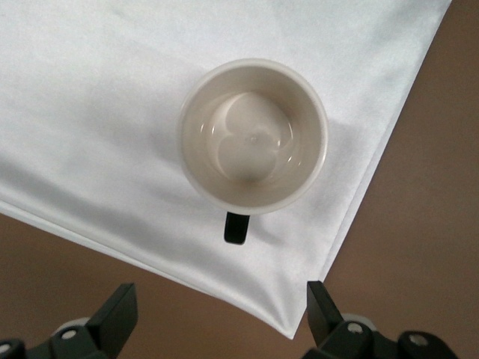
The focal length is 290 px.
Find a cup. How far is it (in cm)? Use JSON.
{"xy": [253, 126], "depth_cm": 25.7}
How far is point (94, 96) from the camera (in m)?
0.260
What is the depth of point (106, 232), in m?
0.270
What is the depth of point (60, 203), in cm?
26.9
